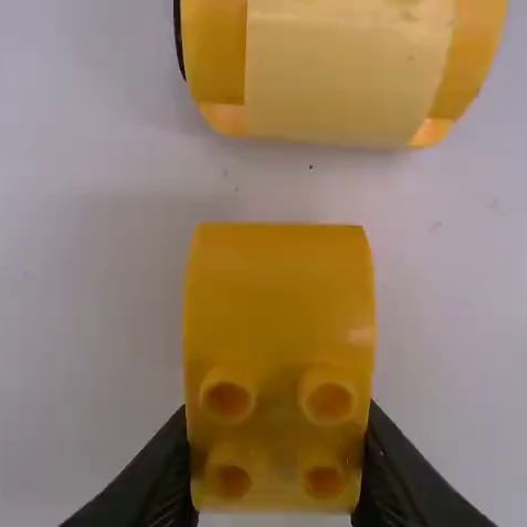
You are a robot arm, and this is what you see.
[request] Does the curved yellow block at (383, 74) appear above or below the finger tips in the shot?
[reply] above
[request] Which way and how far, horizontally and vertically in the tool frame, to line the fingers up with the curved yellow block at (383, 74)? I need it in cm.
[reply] 1.7 right, 7.0 up
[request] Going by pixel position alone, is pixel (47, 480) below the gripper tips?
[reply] yes
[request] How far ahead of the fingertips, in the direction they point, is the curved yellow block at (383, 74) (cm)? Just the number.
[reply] 0.7
